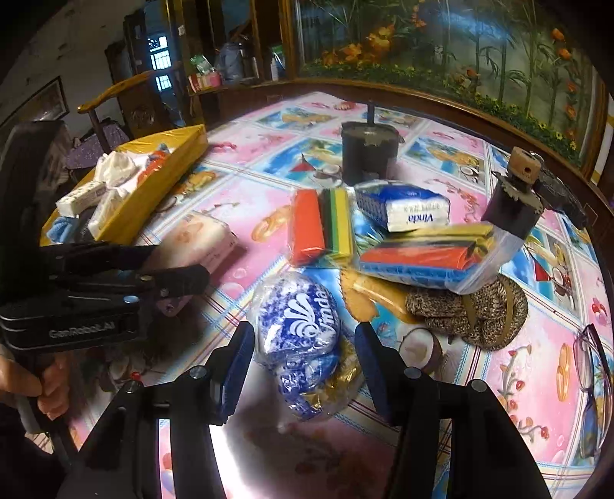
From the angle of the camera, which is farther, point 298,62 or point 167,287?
point 298,62

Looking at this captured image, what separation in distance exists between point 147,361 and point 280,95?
1.62m

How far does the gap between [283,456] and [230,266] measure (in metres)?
0.14

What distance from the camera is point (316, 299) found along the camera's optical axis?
0.407 feet

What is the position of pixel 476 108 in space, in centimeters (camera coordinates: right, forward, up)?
(84.2, 71.7, 76.3)

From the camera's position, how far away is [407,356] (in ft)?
0.41

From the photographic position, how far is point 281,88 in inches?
47.21

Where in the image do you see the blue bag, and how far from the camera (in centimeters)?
[299, 326], 11.3 centimeters

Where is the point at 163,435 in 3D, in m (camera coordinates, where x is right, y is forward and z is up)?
(-0.086, 0.098, -0.105)

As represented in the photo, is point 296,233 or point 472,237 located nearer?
point 472,237

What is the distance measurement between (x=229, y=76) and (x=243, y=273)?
176.9 centimetres

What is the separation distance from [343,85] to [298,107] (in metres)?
0.87

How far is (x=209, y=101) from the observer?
1.62 metres

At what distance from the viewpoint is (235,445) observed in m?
0.10

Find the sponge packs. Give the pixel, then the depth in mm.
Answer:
(322, 226), 175 mm

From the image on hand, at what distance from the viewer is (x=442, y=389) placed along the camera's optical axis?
6.5cm

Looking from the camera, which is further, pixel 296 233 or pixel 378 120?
pixel 378 120

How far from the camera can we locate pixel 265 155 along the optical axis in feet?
1.01

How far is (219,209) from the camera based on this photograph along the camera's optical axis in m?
0.23
